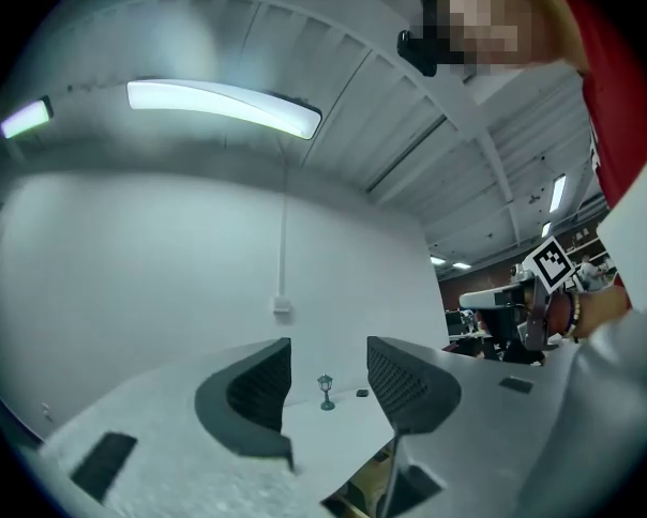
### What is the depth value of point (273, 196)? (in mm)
1194 millimeters

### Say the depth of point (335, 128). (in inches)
44.2 inches

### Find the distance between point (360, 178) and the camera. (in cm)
163.9 centimeters

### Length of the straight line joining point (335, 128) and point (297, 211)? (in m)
0.772 meters

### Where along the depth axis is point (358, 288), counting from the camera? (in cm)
125.1 centimeters

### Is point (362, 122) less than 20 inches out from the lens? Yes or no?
no

